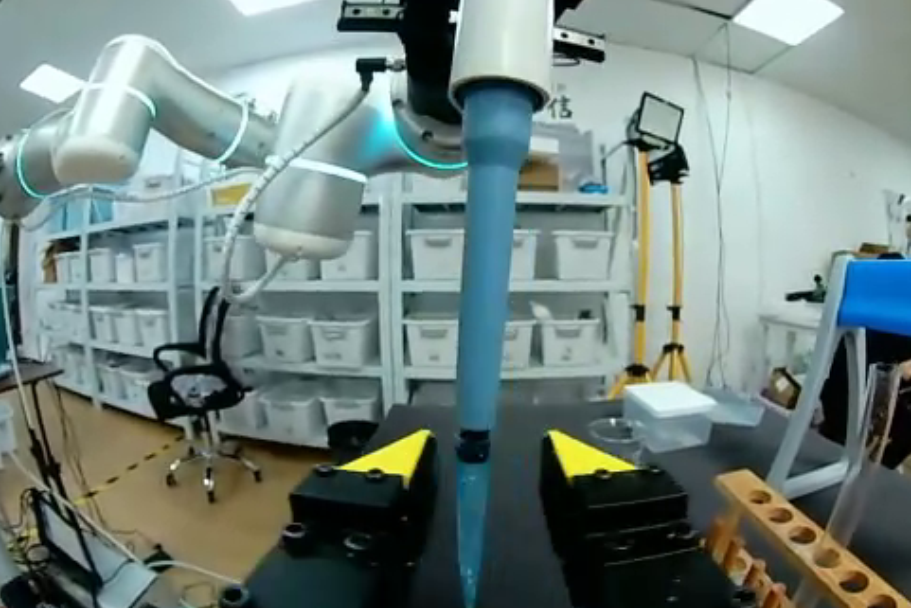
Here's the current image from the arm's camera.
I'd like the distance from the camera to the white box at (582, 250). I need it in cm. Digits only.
185.1
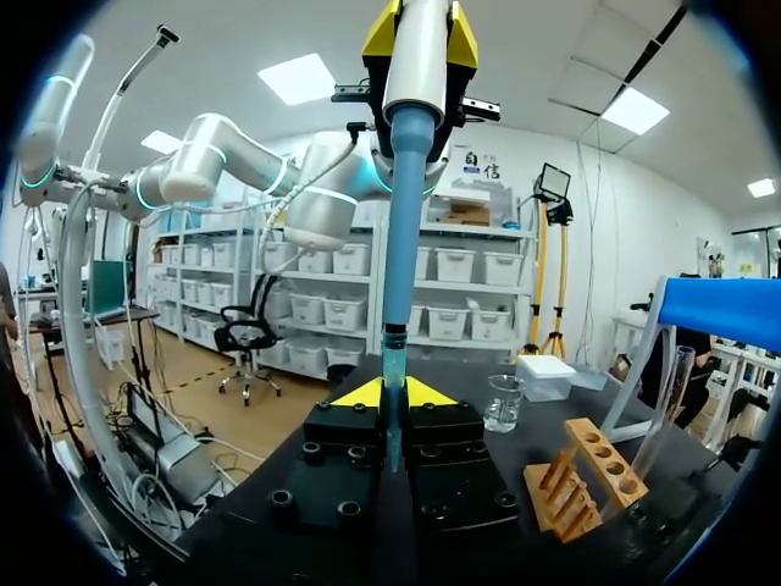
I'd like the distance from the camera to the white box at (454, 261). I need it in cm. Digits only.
179.5
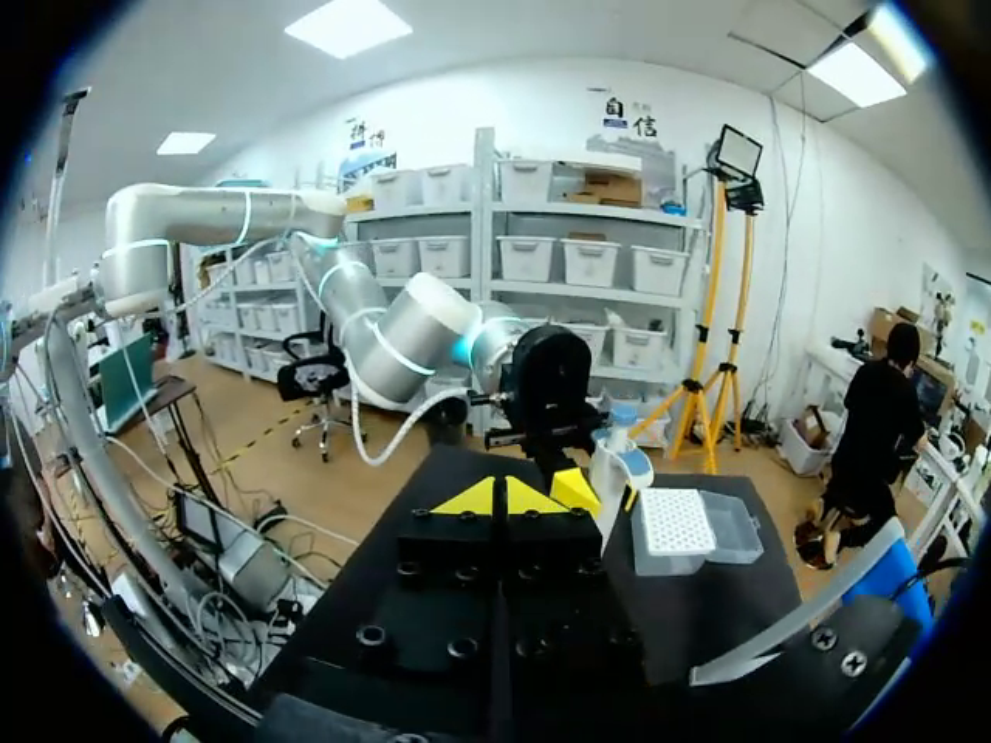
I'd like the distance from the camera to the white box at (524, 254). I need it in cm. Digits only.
158.2
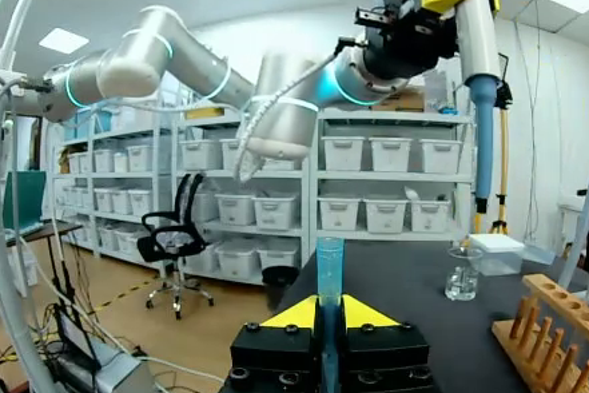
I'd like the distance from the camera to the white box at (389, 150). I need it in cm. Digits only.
186.7
